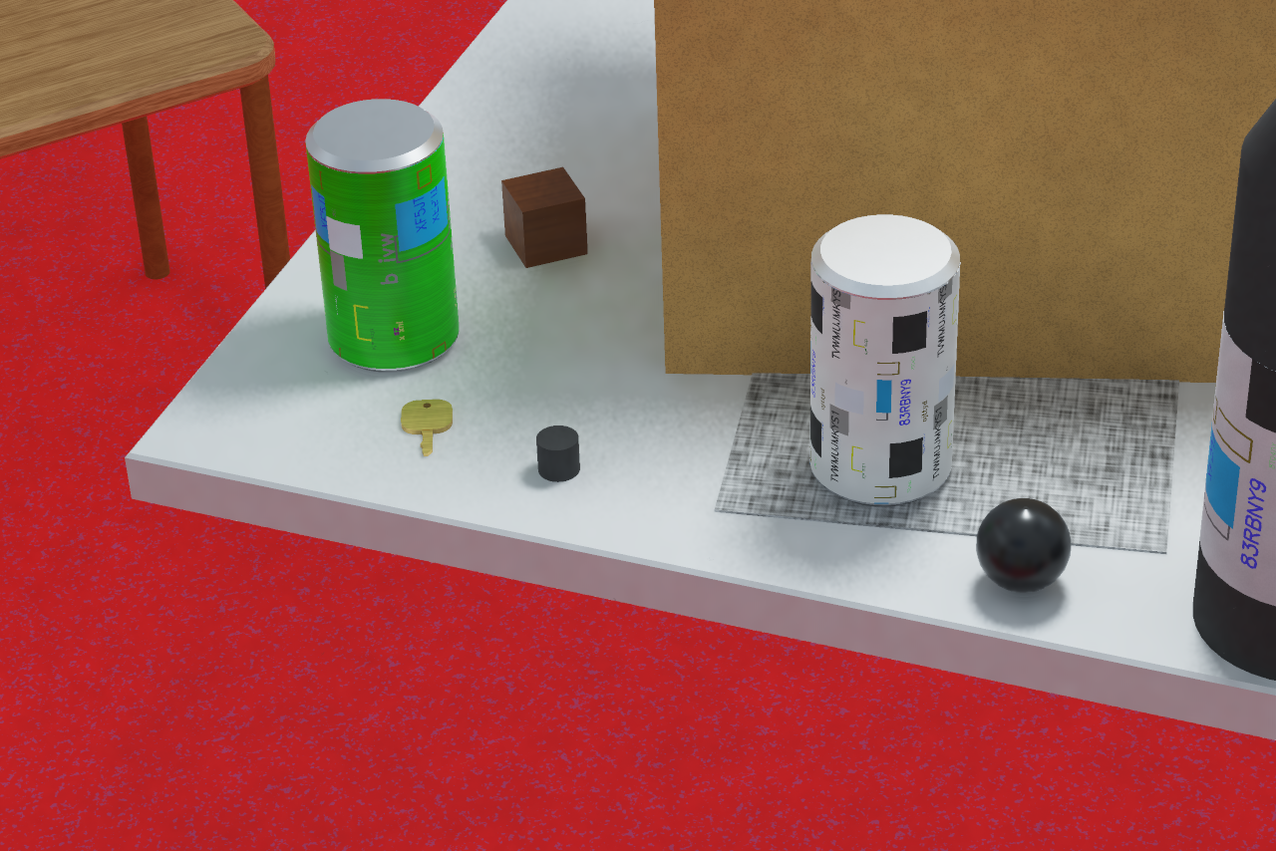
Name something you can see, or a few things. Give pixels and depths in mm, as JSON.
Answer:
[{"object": "can", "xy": [384, 234], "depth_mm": 1383}, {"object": "ball", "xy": [1023, 545], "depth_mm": 1255}]

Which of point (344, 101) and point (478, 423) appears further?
point (344, 101)

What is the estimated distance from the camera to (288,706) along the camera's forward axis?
2.660 metres

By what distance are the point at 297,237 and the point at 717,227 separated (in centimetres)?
198.5

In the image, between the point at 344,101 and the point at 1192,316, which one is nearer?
the point at 1192,316

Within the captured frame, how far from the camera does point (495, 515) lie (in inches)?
52.71

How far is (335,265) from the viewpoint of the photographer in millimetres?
1403

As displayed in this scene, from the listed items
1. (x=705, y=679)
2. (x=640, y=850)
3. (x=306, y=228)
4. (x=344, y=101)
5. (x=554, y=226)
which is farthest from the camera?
(x=344, y=101)

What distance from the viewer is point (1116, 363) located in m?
1.404

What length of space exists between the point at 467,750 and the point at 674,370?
123.3 centimetres

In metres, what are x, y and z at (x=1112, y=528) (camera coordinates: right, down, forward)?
(0.215, 0.047, 1.315)

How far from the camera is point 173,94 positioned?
2678 millimetres

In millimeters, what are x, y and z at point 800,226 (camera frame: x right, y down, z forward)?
(77, -94, 1371)

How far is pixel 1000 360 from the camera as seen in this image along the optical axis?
1.408m

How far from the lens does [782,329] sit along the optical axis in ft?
4.614

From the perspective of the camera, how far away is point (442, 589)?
278.9 cm

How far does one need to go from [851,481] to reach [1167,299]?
185 millimetres

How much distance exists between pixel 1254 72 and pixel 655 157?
0.394 metres
